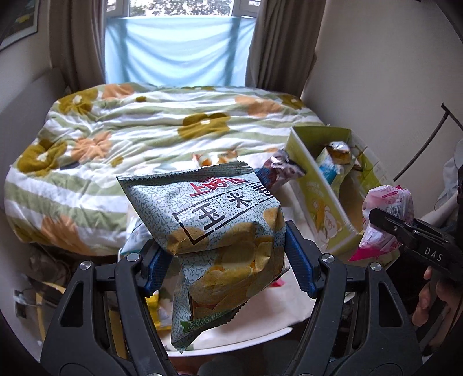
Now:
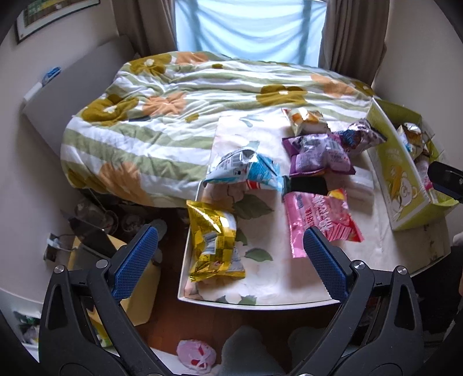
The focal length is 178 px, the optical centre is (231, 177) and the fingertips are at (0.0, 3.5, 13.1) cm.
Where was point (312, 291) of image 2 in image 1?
[245, 331]
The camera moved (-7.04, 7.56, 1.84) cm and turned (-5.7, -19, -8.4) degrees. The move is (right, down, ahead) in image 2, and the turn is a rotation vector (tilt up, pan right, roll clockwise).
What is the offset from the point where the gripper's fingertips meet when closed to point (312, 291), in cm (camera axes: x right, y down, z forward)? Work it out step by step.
In image 1: (245, 331)
Lens distortion: too large to triangulate
Depth ≈ 22.6 cm
Right of the camera ≈ 13.2 cm
Down from the camera ≈ 18.7 cm
From the fingertips = (right, down, depth) - fingertips = (13.2, 18.7, 22.6) - (0.0, 3.5, 13.1) = (13.2, 15.2, 9.5) cm
Is that point where the fingertips would close? no
